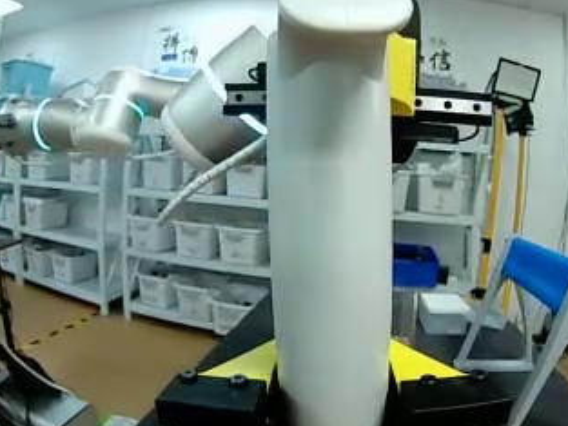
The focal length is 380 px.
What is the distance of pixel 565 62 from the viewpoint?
221.1cm

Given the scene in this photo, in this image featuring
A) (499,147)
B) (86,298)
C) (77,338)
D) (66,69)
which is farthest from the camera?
(66,69)

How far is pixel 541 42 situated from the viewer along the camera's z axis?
2.251 metres

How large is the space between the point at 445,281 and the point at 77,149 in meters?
2.020

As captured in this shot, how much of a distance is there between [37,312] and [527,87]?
362.9cm

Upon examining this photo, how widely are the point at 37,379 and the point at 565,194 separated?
3242mm

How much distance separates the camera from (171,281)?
101.56 inches

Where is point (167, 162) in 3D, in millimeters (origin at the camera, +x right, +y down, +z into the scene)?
(-789, -335, 2493)

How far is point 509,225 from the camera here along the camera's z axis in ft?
7.812

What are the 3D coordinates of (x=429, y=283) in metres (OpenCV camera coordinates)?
(0.805, 0.403, 2.016)

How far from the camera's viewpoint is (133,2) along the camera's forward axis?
2.994m

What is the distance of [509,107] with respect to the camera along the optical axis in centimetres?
180.1

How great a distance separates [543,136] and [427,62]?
1041 mm

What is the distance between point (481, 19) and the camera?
236.0 cm

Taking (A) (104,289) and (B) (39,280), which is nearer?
(A) (104,289)

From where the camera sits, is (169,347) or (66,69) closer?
(169,347)

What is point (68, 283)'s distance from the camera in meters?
2.842
